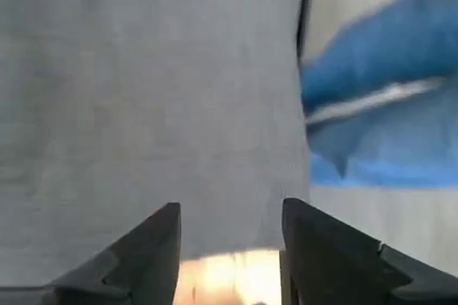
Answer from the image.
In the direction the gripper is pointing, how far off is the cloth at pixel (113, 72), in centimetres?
8.0 cm
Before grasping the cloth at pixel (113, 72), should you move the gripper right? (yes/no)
no
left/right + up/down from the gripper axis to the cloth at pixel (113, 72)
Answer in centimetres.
5.4 cm left, 3.3 cm up
